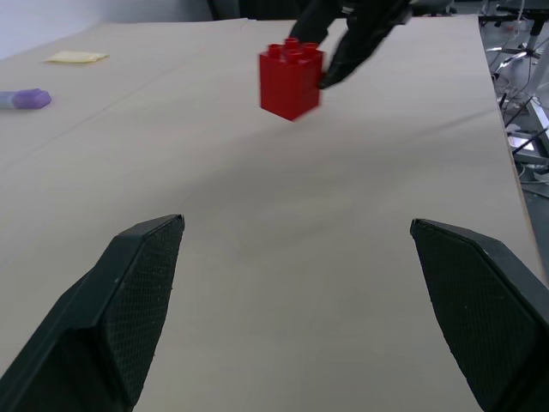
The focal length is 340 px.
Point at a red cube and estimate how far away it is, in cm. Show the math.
Pixel: (292, 78)
Edge pixels: (286, 118), (293, 38)
Apparent size = sqrt((293 - 286)^2 + (118 - 38)^2) = 80 px
Physical size ≈ 5.7 cm
Depth = focal length * physical size / apparent size = 340 * 5.7 / 80 = 24.2 cm
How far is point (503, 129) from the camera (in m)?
0.285
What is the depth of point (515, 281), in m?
0.064
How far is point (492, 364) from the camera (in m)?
0.066
